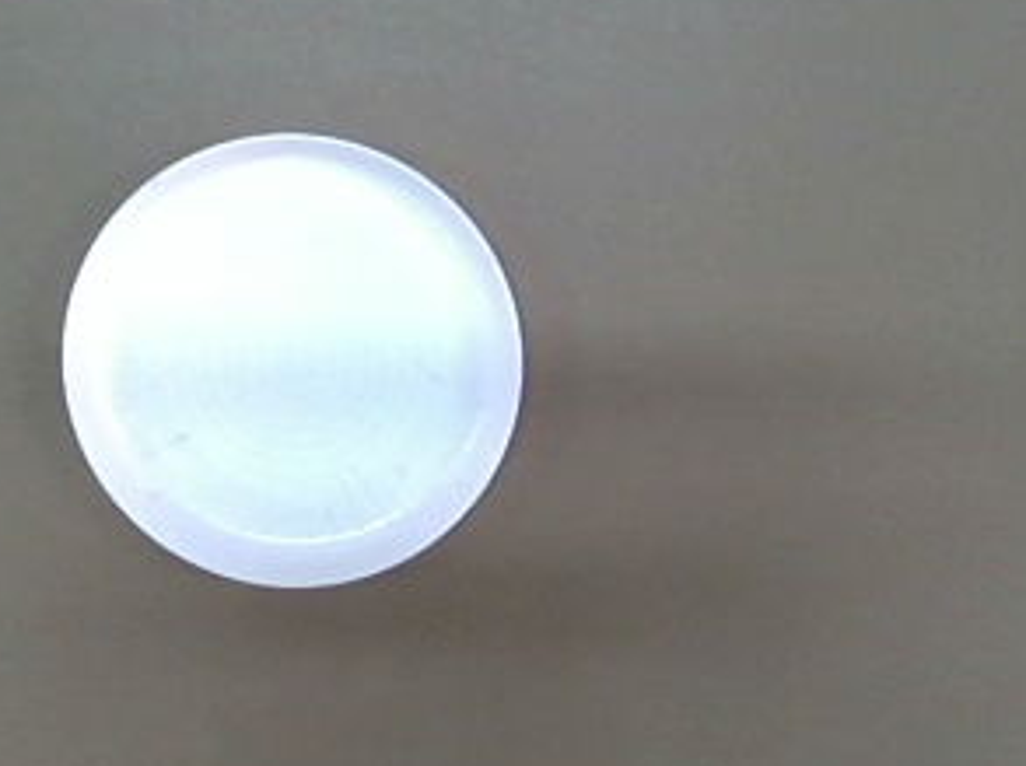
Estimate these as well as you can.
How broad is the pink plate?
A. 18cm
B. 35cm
A
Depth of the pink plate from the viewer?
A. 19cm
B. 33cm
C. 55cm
C
